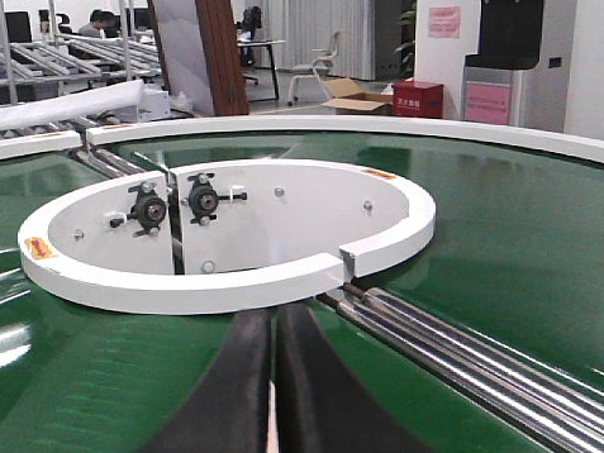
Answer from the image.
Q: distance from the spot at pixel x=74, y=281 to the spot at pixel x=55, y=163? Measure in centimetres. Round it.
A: 78
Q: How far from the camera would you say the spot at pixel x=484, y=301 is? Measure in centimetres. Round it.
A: 76
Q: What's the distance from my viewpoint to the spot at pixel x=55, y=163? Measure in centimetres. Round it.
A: 143
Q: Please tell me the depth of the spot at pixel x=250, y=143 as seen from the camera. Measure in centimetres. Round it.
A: 163
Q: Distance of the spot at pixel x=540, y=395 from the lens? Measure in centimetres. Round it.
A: 59
